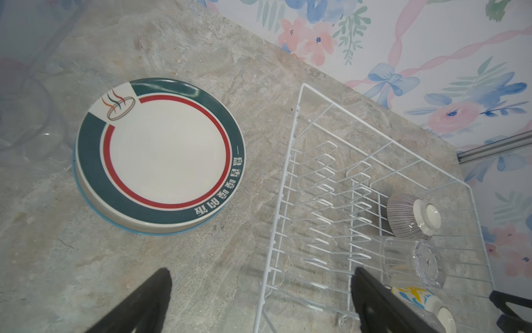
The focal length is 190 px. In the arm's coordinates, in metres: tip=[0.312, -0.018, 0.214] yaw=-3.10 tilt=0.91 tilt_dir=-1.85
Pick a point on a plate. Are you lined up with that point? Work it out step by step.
Plate: pixel (159, 154)
Spot straight below the gripper: (206, 260)
Offset right in the picture ≈ -0.081 m
Offset up in the picture ≈ 0.127 m
Picture right, in the arm's axes = (cos(yaw), sin(yaw)) = (cos(-3.10), sin(-3.10)) = (-0.999, -0.042)
Picture up, in the arm's axes = (-sin(yaw), cos(yaw)) = (0.042, -0.999)
Move = offset right × picture right + offset up × picture up = -0.081 × (-0.999, -0.042) + 0.127 × (0.042, -0.999) = (0.086, -0.123) m
Target = tip + move = (0.312, -0.018) + (0.086, -0.123) = (0.398, -0.141) m
Distance to move = √(0.086² + (-0.123)²) = 0.150 m
Lined up (within 0.02 m)? 0.150 ≥ 0.02, so no
